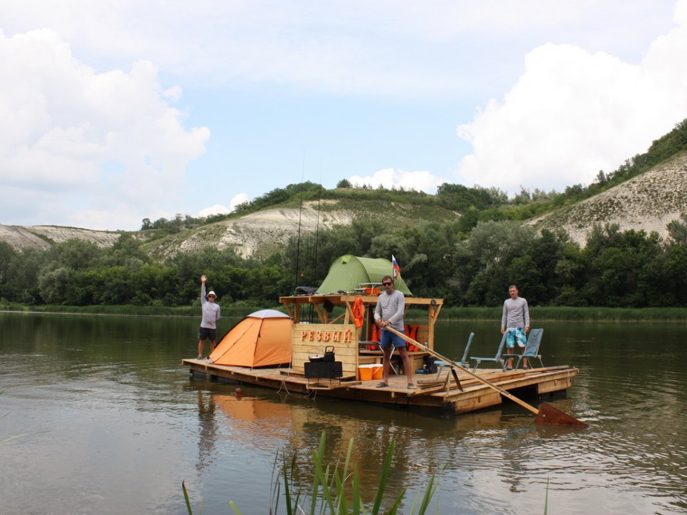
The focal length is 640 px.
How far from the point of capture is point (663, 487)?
7307mm

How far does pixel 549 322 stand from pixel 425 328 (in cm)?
3030

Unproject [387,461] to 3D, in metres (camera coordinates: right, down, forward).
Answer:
(0.18, 0.84, 2.62)

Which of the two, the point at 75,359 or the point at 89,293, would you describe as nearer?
the point at 75,359

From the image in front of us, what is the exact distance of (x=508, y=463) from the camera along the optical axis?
835 centimetres

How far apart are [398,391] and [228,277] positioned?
193 feet

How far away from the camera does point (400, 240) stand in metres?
64.4

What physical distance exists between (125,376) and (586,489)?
12774 mm

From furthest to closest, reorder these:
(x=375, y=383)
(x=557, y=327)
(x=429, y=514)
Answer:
(x=557, y=327) → (x=375, y=383) → (x=429, y=514)

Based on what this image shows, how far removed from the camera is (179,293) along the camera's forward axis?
71235 millimetres

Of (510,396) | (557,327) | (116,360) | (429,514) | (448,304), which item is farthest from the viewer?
(448,304)

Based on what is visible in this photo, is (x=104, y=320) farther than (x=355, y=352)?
Yes

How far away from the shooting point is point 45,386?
14.9 meters

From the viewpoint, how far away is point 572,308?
161 feet

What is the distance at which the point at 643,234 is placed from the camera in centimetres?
5996

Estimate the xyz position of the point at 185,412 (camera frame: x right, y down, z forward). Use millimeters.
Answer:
(-2961, 2908, 11953)

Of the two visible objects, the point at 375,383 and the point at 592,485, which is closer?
the point at 592,485

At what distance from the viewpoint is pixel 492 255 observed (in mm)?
62213

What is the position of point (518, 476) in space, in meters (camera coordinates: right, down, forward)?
(2.13, 2.66, 7.74)

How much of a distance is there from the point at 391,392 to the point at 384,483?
9.18 metres

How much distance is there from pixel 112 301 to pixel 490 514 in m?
71.7

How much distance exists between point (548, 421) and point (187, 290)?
6335cm

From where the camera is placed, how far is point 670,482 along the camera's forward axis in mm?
7486
